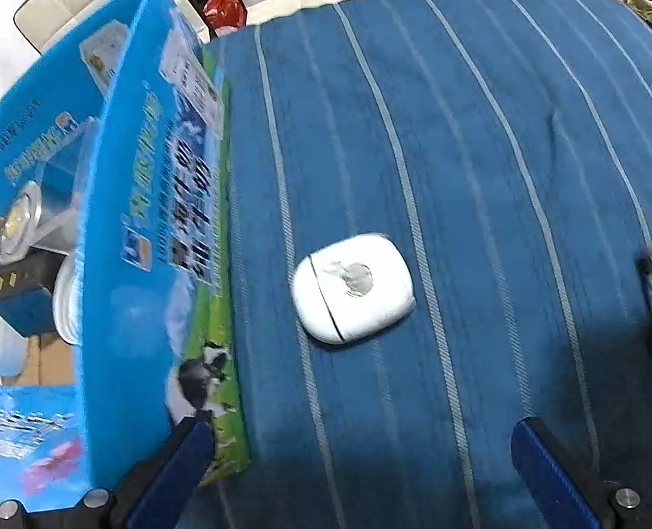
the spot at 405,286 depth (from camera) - 0.168 metres.
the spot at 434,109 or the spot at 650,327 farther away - The spot at 434,109.
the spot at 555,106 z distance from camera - 0.184 metres.
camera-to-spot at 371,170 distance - 0.201 metres.
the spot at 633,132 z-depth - 0.167 metres.
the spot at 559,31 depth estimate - 0.197 metres.
